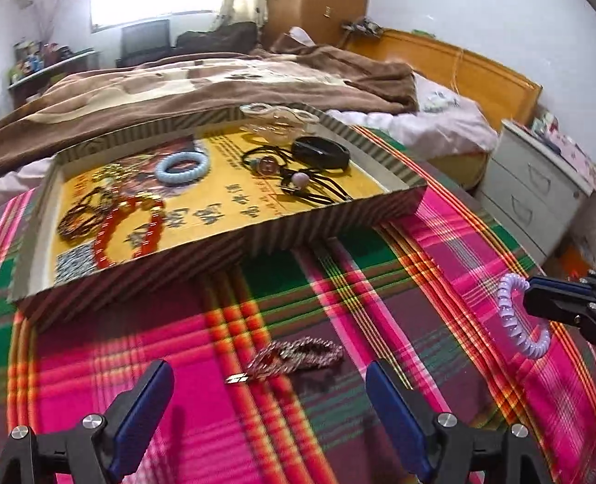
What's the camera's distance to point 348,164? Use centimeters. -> 28.8 cm
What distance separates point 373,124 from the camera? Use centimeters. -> 67.5 cm
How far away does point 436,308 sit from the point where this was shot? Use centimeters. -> 17.6 cm
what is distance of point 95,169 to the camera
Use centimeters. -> 25.6 cm
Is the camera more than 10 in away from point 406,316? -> no
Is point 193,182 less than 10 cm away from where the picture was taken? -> no
